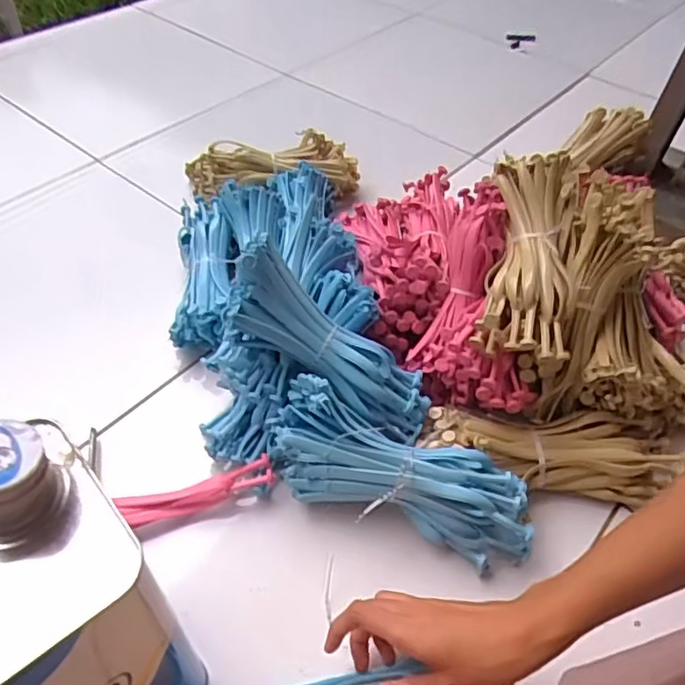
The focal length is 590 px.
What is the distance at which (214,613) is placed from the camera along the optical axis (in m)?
0.456

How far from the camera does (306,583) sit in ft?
1.583

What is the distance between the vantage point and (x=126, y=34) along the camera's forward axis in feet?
3.969

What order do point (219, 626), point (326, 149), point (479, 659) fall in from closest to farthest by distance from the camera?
point (479, 659), point (219, 626), point (326, 149)

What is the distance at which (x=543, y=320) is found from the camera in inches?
19.38

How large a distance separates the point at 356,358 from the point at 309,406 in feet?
0.188

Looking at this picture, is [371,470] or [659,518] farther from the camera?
[371,470]

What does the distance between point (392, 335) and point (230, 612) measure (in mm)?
287

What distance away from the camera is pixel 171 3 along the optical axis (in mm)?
1387

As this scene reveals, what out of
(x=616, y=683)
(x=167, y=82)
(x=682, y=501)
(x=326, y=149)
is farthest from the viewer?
(x=167, y=82)

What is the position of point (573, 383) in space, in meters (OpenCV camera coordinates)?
(0.202, 0.036, 0.526)

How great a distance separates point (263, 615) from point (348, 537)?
0.306 ft

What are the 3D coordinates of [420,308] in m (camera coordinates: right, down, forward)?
(0.076, -0.033, 0.586)

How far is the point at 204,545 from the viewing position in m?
0.484

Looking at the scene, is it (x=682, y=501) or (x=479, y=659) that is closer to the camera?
(x=682, y=501)

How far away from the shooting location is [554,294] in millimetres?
498

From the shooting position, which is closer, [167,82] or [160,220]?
[160,220]

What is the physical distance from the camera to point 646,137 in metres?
0.745

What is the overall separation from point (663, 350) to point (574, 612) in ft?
0.935

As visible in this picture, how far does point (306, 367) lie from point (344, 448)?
83mm

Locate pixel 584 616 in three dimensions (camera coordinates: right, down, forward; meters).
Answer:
(0.141, 0.160, 0.350)

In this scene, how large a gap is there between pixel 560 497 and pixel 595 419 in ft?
0.249

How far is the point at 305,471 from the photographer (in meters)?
0.491
